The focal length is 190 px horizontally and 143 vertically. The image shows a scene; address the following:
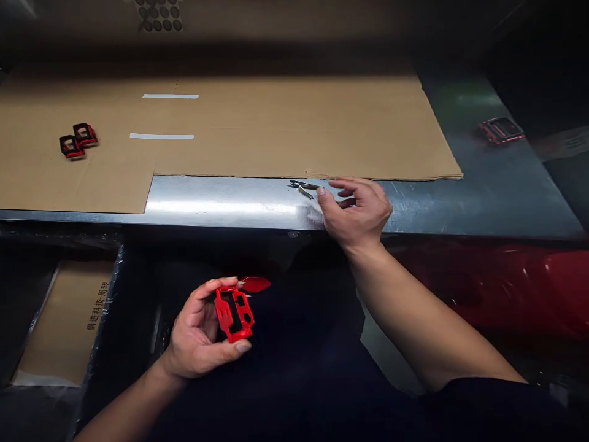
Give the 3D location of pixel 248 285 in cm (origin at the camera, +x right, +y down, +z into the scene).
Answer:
(-12.4, 24.3, 55.0)

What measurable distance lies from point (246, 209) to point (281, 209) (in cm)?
6.0

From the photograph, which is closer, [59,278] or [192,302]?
[192,302]

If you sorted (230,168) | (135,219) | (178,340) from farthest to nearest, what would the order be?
1. (230,168)
2. (135,219)
3. (178,340)

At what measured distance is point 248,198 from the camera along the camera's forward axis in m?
0.330

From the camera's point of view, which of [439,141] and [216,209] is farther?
[439,141]

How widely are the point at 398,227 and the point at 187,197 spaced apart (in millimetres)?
355

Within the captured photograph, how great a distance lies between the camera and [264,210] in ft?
1.093

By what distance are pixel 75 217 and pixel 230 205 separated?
0.903ft

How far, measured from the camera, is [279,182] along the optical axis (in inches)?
13.99

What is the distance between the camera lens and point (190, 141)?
1.094ft

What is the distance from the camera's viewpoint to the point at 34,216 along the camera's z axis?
0.204 m

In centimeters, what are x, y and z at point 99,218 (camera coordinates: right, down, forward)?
(-32.3, -0.6, 24.4)

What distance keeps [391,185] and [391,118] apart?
0.201 metres

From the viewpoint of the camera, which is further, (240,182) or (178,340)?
(240,182)

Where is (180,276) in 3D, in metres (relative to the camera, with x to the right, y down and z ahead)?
(-0.289, 0.198, 0.455)

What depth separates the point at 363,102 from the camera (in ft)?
1.544

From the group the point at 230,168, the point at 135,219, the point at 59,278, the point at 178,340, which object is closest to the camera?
the point at 178,340

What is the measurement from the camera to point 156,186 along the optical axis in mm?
287

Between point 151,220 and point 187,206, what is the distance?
7.1 cm

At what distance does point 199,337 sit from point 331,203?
0.887ft

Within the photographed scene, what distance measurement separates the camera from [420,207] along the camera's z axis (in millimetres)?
418

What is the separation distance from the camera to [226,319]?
0.618 feet
